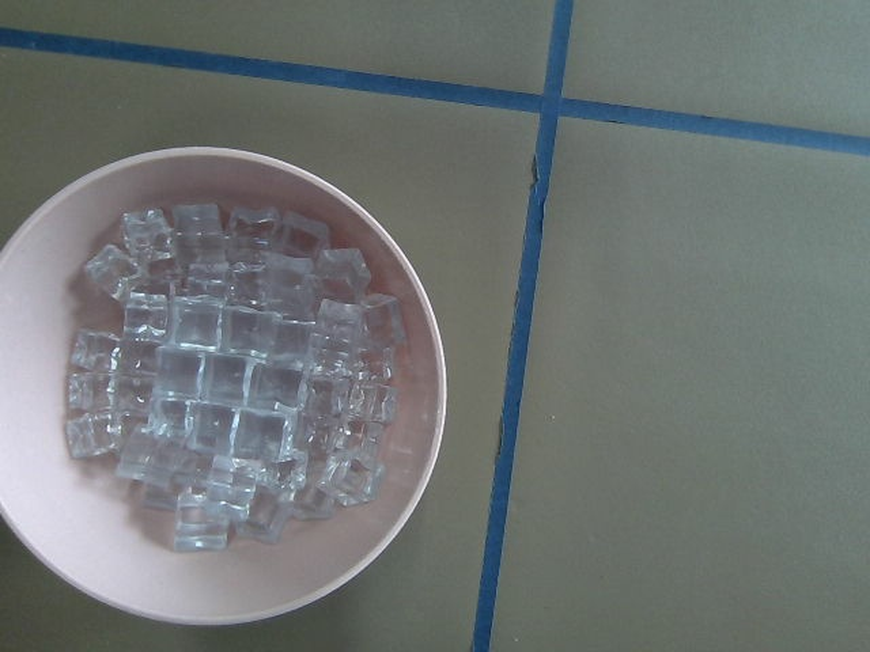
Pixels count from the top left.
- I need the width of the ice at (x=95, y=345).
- approximately 0.019 m
